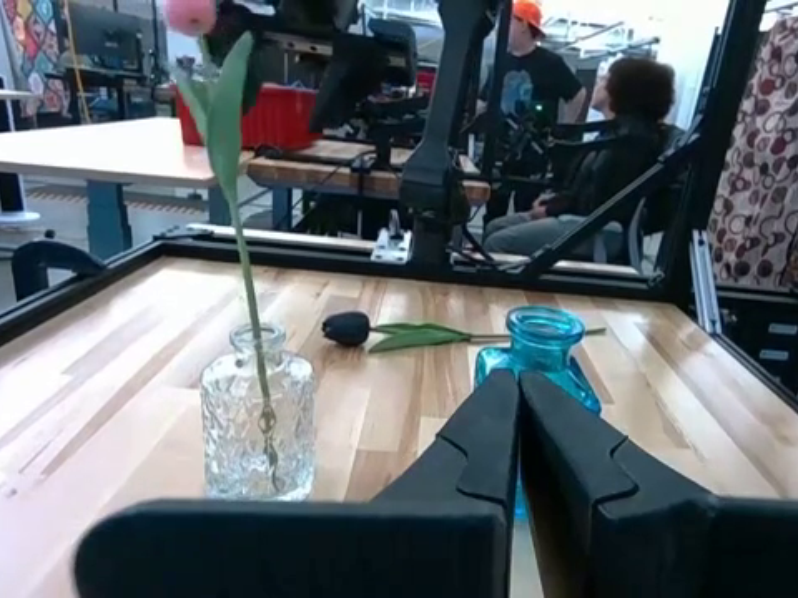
Which way is the blue vase @ <544, 329> from the fingertips, left or right, and how far, in millimeters?
29 mm to the right

How far forward must the end effector still travel before its fingertips draw level with the blue vase @ <544, 329>, in millimeters?
183 mm

